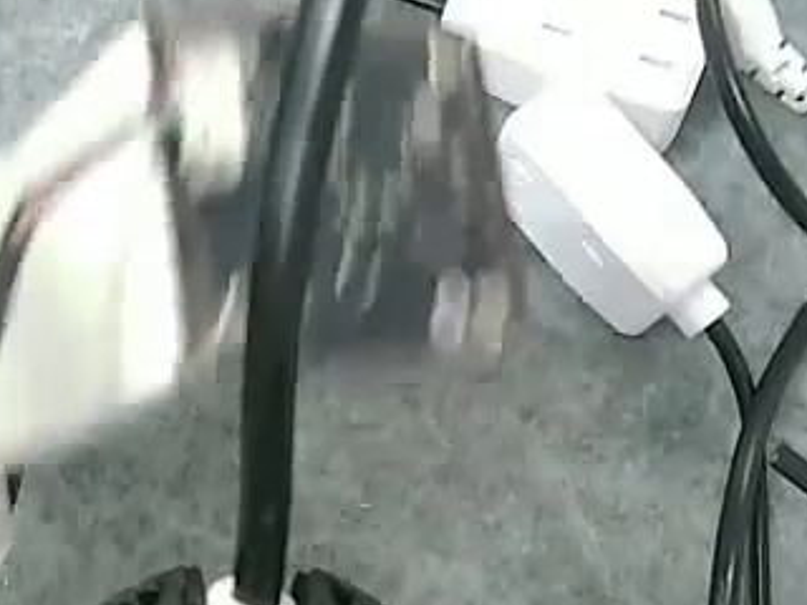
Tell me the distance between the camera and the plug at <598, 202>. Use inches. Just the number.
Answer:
8.8
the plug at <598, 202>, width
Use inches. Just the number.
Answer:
1.3
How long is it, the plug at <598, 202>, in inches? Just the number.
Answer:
2.2
